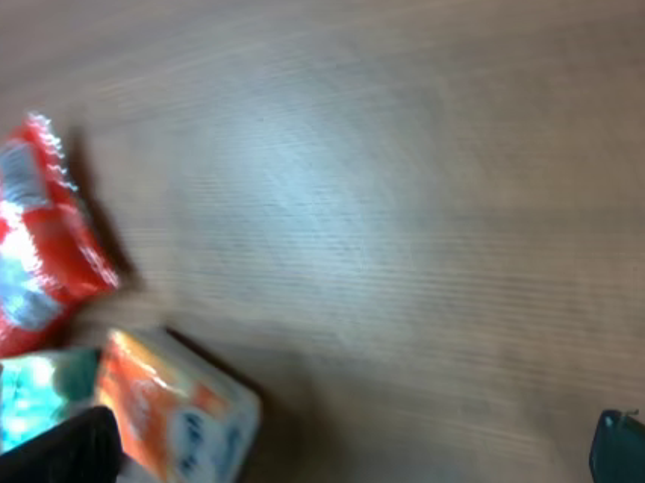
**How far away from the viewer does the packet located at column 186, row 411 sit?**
202 mm.

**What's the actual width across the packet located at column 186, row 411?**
50 mm.

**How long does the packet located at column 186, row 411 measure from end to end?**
78 mm.

